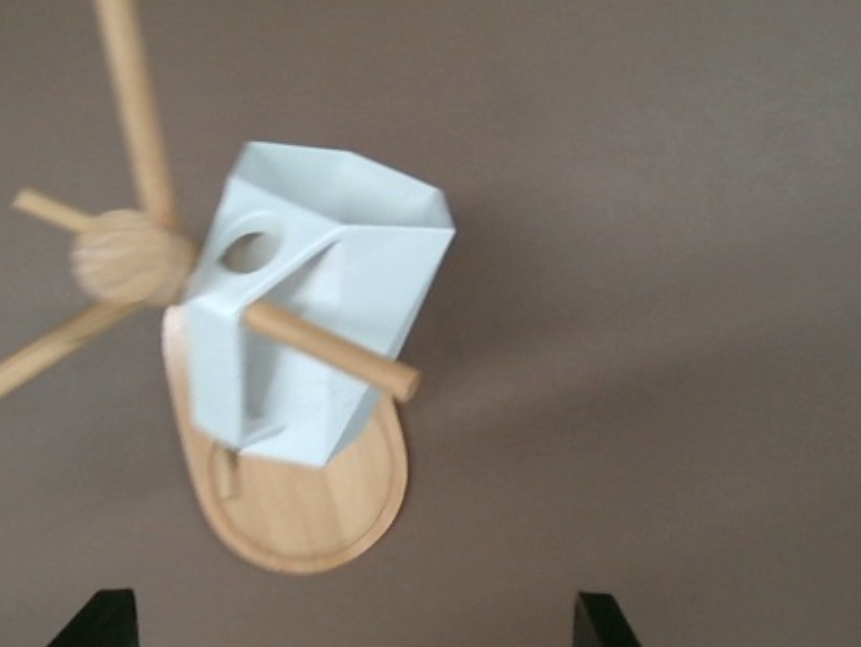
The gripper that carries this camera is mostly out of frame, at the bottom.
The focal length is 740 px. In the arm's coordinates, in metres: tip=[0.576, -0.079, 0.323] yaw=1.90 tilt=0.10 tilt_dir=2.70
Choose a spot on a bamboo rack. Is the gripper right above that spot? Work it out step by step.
Bamboo rack: pixel (295, 515)
Spot straight below the gripper: (353, 445)
Gap right in the image ≈ -0.039 m
Gap up in the image ≈ -0.046 m
Image right, in the arm's axes = (cos(yaw), sin(yaw)) = (cos(1.90), sin(1.90)) = (-0.323, 0.946)
Image up, in the arm's axes = (-sin(yaw), cos(yaw)) = (-0.946, -0.323)
Move = gap right * image right + gap up * image up = -0.039 * (-0.323, 0.946) + (-0.046) * (-0.946, -0.323) = (0.056, -0.022) m
Target = tip + move = (0.576, -0.079) + (0.056, -0.022) = (0.632, -0.101) m
Length of the move = sqrt(0.056^2 + (-0.022)^2) = 0.060 m
Lined up (within 0.02 m)? 0.060 >= 0.02, so no
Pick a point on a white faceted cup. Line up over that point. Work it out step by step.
White faceted cup: pixel (324, 295)
Spot straight below the gripper: (353, 445)
Gap right in the image ≈ -0.008 m
Gap up in the image ≈ 0.079 m
Image right, in the arm's axes = (cos(yaw), sin(yaw)) = (cos(1.90), sin(1.90)) = (-0.323, 0.946)
Image up, in the arm's axes = (-sin(yaw), cos(yaw)) = (-0.946, -0.323)
Move = gap right * image right + gap up * image up = -0.008 * (-0.323, 0.946) + 0.079 * (-0.946, -0.323) = (-0.072, -0.033) m
Target = tip + move = (0.576, -0.079) + (-0.072, -0.033) = (0.504, -0.112) m
Length of the move = sqrt((-0.072)^2 + (-0.033)^2) = 0.079 m
Lined up before the move (within 0.02 m)? 0.079 >= 0.02, so no
